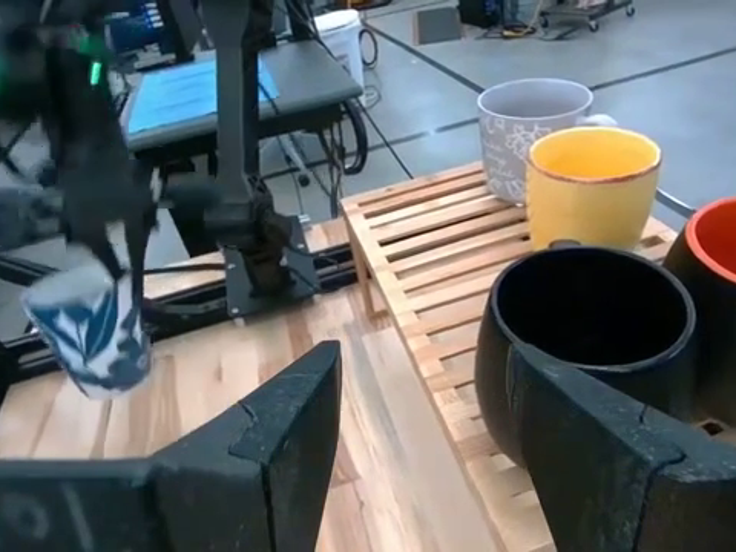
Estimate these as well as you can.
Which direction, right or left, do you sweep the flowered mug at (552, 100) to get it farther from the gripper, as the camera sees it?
Right
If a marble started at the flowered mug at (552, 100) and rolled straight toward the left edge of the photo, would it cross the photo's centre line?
Yes
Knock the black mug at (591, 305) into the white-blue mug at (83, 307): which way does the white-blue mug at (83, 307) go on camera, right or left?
Left
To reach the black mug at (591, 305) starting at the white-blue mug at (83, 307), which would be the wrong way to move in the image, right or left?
Left
